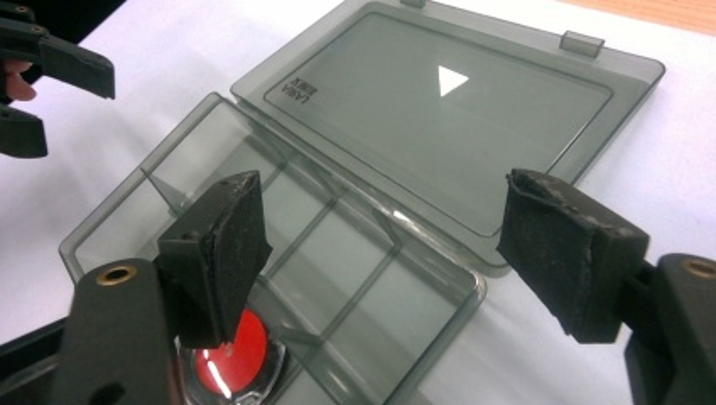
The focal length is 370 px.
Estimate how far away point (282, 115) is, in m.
0.260
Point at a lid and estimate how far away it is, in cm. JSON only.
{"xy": [433, 97], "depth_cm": 22.2}
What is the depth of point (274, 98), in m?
0.270
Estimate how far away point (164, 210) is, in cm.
25.0
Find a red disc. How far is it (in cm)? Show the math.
Position in the image: (230, 365)
Edges: (203, 384), (266, 330)
Size in the image = sqrt((266 - 203)^2 + (384 - 330)^2) = 83 px
Physical size ≈ 4.0 cm
Distance from the camera = focal length * physical size / size in the image = 370 * 4.0 / 83 = 17.8 cm
